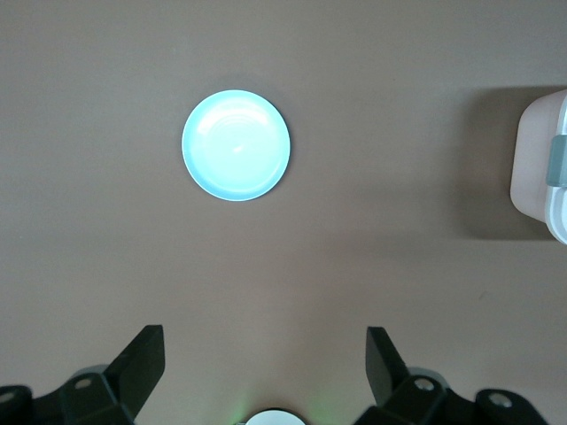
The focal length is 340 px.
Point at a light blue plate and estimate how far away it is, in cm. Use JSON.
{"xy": [235, 146], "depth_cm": 59.5}
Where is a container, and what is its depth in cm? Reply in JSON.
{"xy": [545, 168], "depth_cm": 47.5}
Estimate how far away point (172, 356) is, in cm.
69.5
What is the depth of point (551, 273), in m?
0.614
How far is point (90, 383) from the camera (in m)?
0.104
